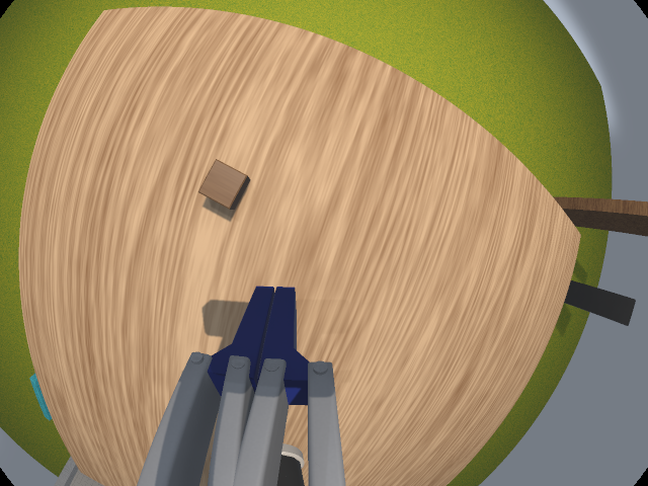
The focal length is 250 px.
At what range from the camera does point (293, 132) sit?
0.24m

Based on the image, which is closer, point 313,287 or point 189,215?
point 189,215

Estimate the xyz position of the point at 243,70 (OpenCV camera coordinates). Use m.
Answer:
(-0.089, -0.192, 0.215)

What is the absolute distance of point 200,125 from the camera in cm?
21.6

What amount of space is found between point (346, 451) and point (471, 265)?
0.37 meters

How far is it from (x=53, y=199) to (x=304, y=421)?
0.47m

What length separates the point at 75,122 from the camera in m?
0.17

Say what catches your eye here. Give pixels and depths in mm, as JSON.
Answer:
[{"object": "block", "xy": [224, 184], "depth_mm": 199}]

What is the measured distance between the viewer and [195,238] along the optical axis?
0.23 metres

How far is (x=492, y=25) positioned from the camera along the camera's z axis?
1050 mm

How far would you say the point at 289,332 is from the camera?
86 mm

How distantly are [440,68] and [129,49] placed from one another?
1.42 metres

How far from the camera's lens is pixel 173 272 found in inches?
9.06

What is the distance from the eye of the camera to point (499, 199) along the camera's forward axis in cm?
30.8

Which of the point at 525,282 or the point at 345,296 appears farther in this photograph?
the point at 525,282

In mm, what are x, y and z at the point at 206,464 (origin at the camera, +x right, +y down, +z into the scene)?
(-207, 389, 269)

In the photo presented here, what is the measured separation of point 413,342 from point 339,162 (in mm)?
254
